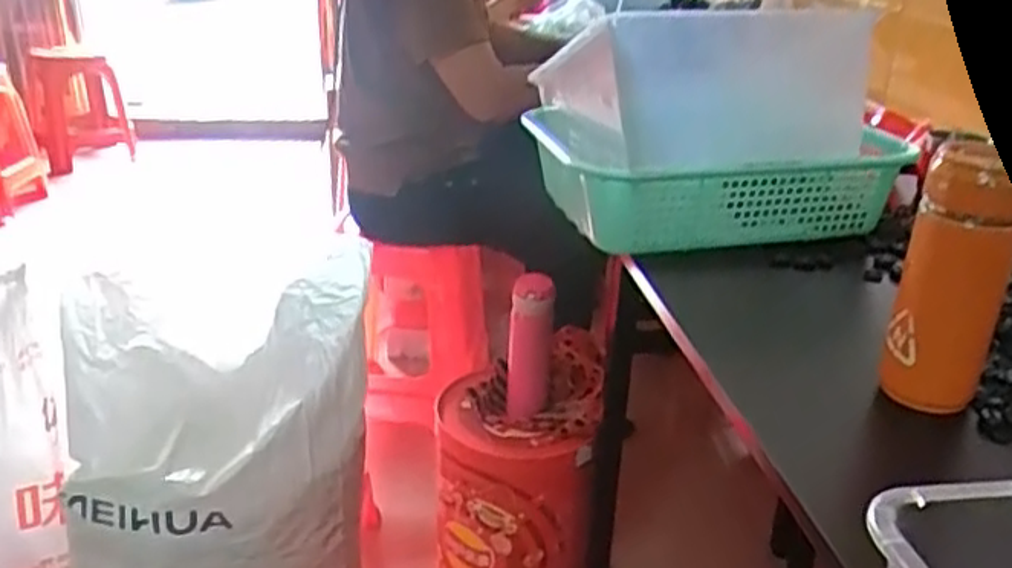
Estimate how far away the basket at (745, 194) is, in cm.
105.3
